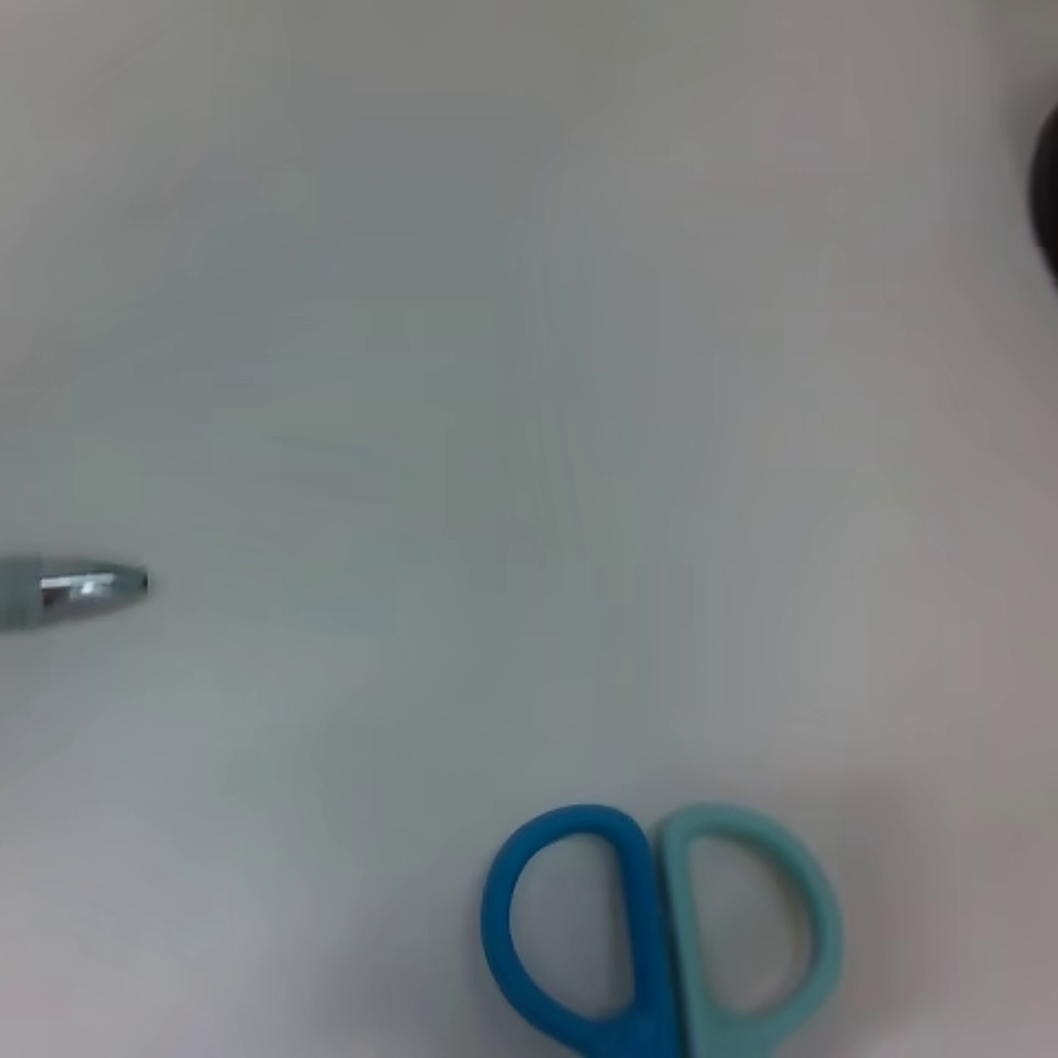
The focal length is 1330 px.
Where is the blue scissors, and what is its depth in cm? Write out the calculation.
Pixel: (673, 997)
Edges: (481, 931), (840, 931)
Span in pixels = 840 − 481 = 359 px
Actual span ≈ 5.4 cm
Depth = focal length × actual span / span in pixels = 1330 × 5.4 / 359 = 20.0 cm
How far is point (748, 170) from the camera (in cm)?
24.7
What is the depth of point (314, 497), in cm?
22.8
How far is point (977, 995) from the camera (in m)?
0.201
